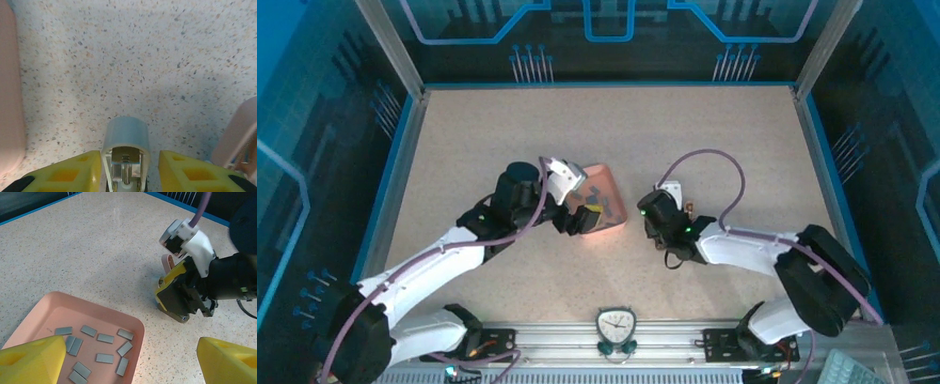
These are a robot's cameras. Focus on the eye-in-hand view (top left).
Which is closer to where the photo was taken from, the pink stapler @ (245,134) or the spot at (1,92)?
the pink stapler @ (245,134)
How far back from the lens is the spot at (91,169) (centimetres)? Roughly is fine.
7 centimetres
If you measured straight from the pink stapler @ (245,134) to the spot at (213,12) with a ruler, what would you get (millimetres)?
143 millimetres
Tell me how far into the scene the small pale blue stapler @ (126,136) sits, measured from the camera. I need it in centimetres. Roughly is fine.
7 centimetres
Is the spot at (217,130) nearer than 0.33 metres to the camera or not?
yes
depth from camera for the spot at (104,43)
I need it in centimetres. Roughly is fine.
16 centimetres
